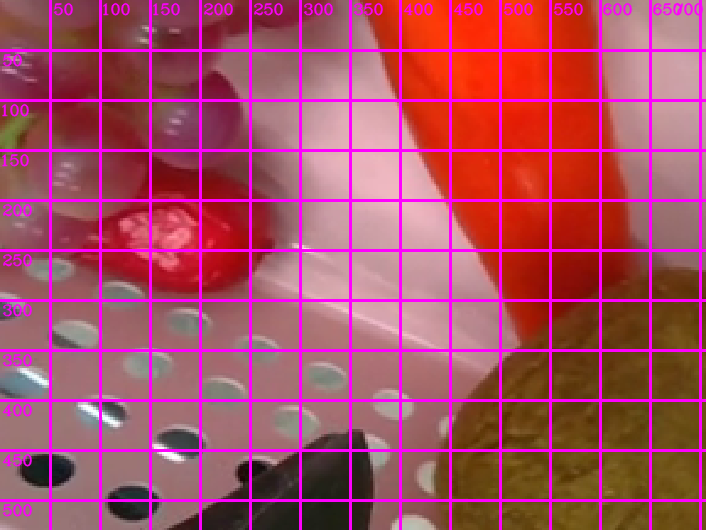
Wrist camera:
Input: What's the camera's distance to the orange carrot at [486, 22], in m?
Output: 0.163
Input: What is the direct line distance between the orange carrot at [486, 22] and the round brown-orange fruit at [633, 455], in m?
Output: 0.072
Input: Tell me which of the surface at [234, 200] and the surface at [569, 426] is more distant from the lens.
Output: surface at [234, 200]
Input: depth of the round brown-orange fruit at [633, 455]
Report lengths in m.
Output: 0.150
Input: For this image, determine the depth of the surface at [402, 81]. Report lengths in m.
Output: 0.177
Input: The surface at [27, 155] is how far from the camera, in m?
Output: 0.188
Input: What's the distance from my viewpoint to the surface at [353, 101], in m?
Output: 0.215
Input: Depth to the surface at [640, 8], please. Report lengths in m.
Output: 0.185
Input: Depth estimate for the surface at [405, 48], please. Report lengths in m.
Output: 0.172
